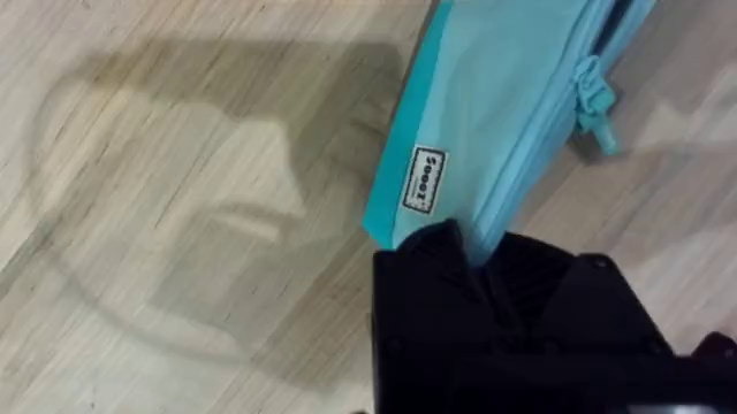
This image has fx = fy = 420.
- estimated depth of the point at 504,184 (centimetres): 17.2
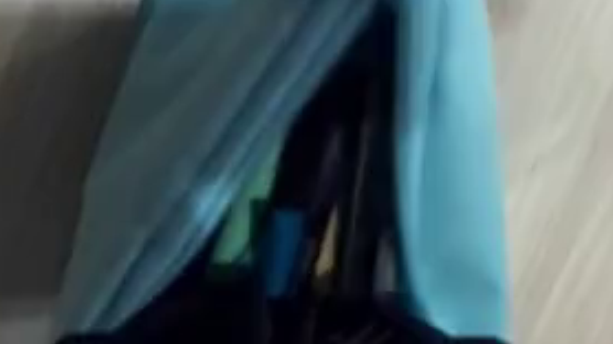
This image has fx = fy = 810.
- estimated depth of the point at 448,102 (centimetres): 18.4
